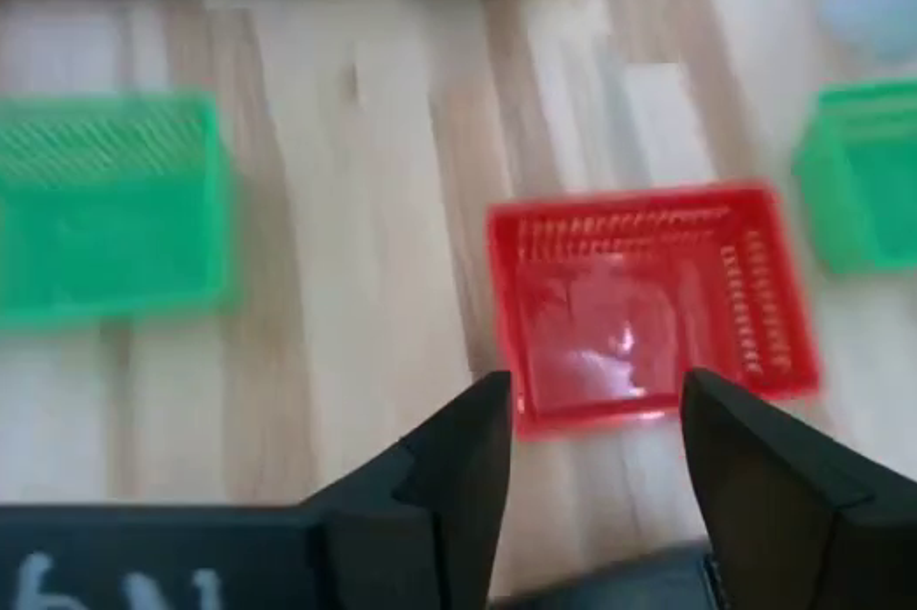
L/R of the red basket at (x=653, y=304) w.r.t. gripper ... Right
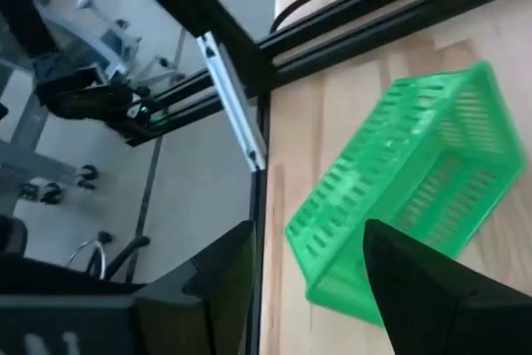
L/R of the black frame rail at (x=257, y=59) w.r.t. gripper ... Left
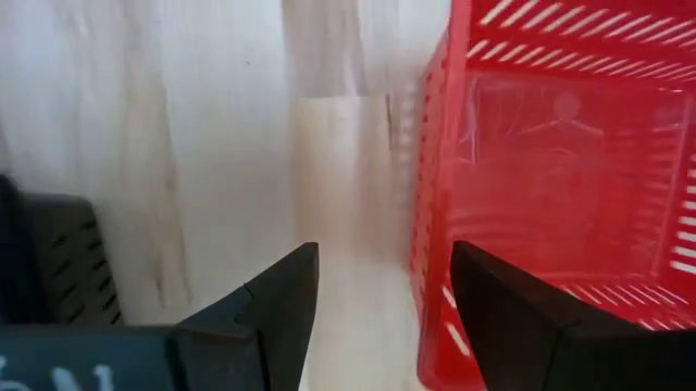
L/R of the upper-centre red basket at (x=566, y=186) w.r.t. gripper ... Right
